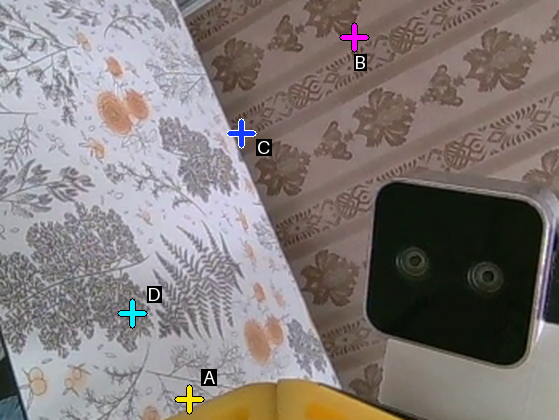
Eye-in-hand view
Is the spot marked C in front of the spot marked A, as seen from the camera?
no
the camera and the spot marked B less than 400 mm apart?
no
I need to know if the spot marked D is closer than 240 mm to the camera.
no
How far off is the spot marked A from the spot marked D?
77 mm
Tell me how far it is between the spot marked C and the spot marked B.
179 mm
